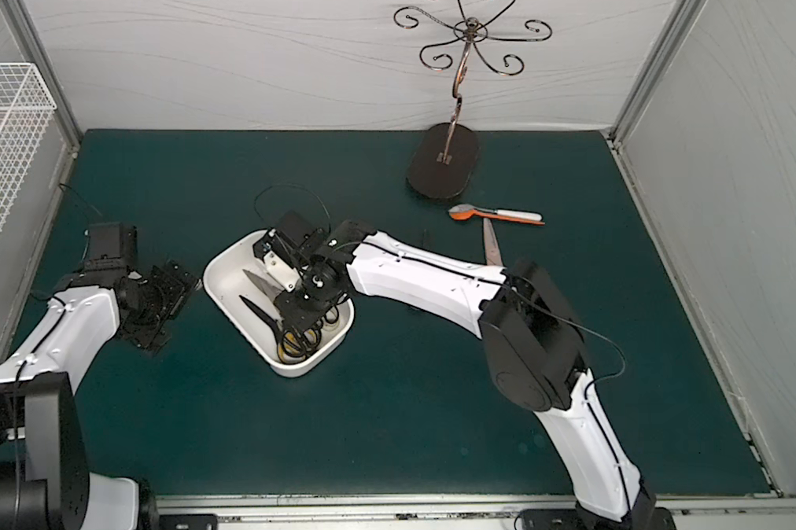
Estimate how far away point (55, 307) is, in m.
0.596
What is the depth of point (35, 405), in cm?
44.3
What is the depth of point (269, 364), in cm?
85.8
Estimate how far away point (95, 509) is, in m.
0.555
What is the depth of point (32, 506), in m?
0.431
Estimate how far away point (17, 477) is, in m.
0.418
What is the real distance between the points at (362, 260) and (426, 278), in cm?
8.5
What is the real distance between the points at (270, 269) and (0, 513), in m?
0.483
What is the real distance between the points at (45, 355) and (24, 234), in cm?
67.4
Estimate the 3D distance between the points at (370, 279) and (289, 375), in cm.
32.5
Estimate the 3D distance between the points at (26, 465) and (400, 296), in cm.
38.2
